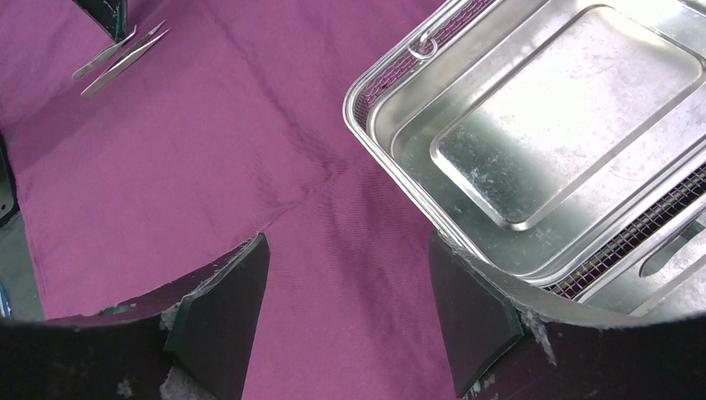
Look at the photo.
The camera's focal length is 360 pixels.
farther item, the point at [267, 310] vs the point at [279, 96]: The point at [279, 96].
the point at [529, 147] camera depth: 25.5 cm.
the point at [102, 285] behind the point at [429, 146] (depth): 6.1 cm.
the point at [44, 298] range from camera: 35.1 cm.
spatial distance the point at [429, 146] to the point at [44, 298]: 39.4 cm.
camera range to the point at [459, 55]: 26.5 cm.
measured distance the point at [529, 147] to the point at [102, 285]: 38.8 cm.
